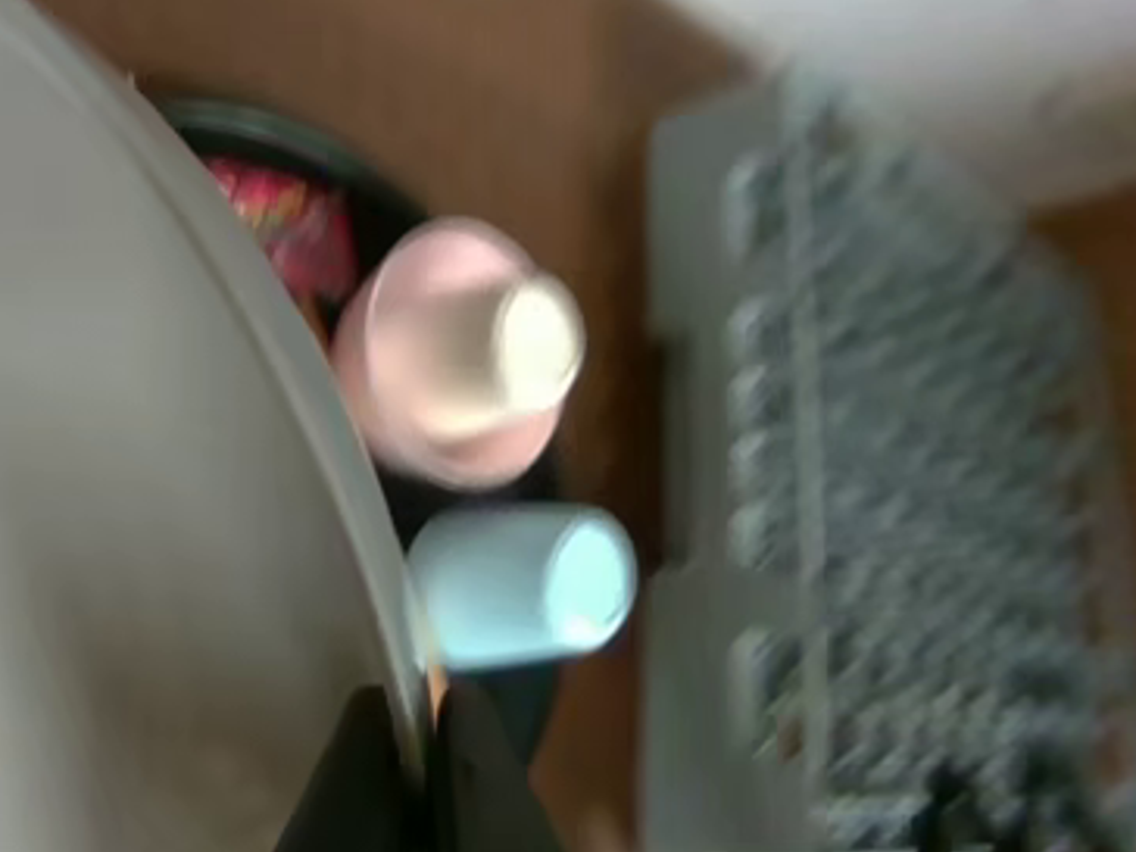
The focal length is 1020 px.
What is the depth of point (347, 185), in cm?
47.3
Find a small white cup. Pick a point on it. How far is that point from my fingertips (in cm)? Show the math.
Where the fingertips would meet: pixel (419, 738), depth: about 9.5 cm
Small white cup: pixel (522, 569), depth: about 43.5 cm
Forward = object depth - fingertip depth = 43.5 - 9.5 = 34.0 cm
Right of the fingertips: about 4.1 cm
Down from the fingertips: about 4.8 cm
Distance = sqrt(forward^2 + right^2 + down^2) = sqrt(34.0^2 + 4.1^2 + 4.8^2) = 34.6 cm
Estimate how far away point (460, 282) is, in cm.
44.6
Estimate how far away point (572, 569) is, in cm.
43.3
